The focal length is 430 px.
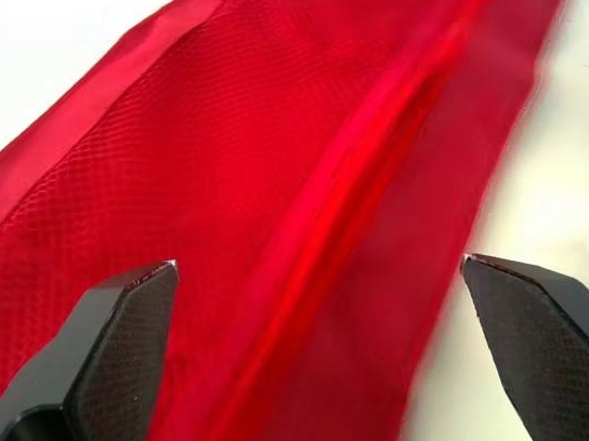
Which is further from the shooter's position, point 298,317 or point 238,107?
point 238,107

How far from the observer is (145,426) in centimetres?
7.5

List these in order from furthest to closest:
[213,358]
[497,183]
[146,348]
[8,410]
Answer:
[497,183]
[213,358]
[146,348]
[8,410]

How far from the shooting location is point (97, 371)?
60 mm

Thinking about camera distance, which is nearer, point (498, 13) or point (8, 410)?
point (8, 410)

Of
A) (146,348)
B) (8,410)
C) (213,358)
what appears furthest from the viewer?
(213,358)

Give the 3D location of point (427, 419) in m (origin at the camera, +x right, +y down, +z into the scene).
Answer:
(0.038, 0.058, 0.122)

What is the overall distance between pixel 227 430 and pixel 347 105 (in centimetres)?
12.1

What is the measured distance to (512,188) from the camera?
15.7 centimetres

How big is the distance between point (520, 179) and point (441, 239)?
42mm

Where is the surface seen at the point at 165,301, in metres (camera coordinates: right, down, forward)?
(-0.028, 0.018, 0.092)

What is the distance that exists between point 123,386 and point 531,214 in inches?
5.62

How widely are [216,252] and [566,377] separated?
94mm

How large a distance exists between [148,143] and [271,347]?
8.1 cm

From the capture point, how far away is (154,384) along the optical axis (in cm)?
8.1

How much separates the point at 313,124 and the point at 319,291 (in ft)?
0.22

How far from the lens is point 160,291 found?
0.09 meters

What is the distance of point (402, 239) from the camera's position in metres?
0.14

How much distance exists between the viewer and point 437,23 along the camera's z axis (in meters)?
0.19

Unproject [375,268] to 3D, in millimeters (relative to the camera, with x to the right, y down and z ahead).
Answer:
(26, 16, 137)

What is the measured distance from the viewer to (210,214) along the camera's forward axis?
13.9cm

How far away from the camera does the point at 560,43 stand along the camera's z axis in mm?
191

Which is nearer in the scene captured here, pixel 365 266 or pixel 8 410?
pixel 8 410
